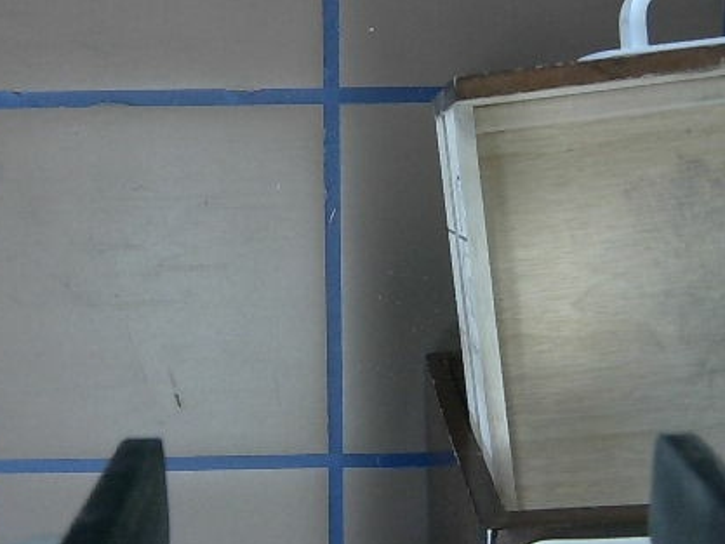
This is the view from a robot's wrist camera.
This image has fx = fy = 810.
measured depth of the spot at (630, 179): 38.9 cm
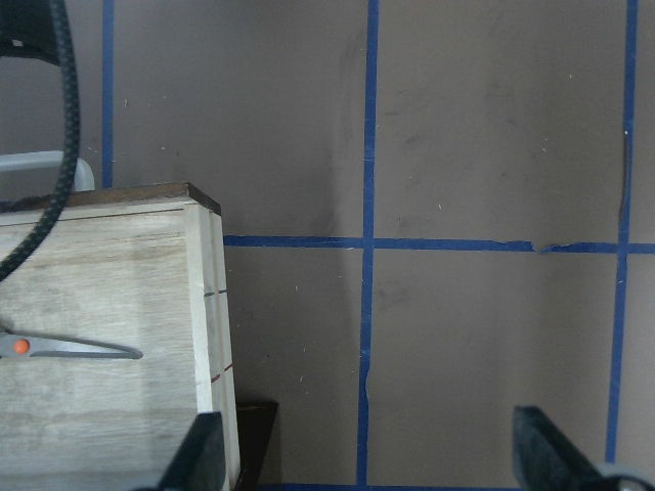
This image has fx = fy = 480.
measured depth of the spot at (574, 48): 43.3 cm
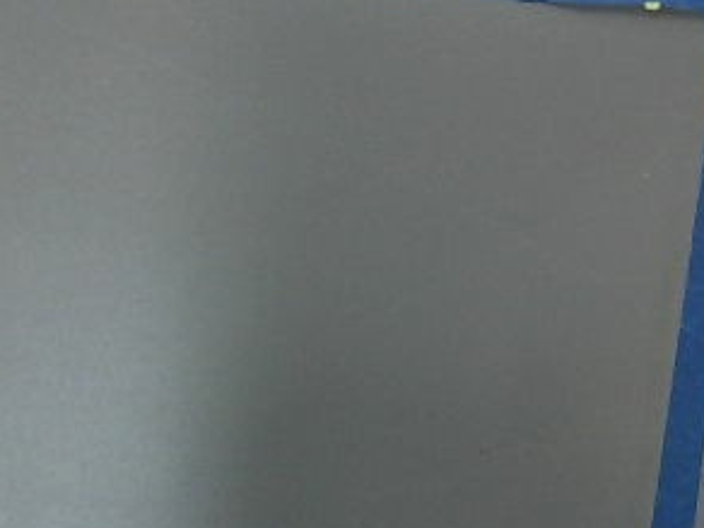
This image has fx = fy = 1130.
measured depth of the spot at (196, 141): 26.3 cm
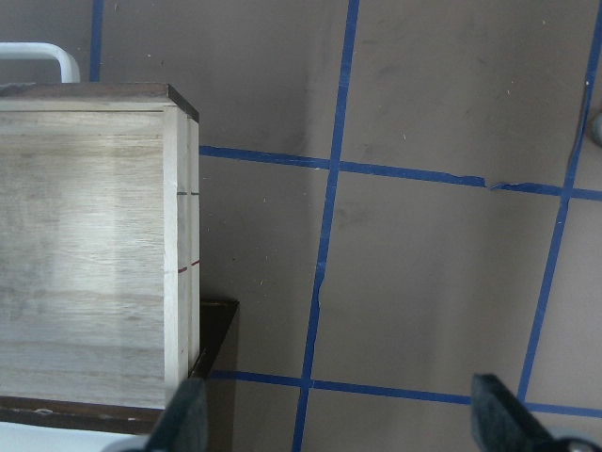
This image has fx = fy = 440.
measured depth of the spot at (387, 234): 45.2 cm
